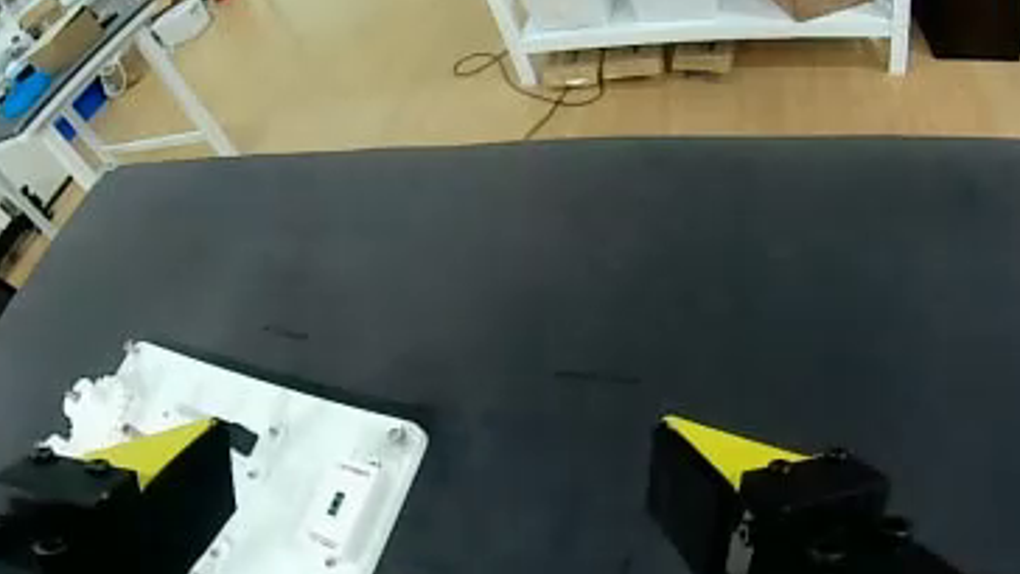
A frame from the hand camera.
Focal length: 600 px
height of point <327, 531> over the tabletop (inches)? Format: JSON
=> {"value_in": 1.1}
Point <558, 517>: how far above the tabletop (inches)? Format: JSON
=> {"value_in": 0.0}
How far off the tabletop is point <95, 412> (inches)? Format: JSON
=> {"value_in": 1.4}
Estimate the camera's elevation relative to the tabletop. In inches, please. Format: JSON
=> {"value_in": 10.6}
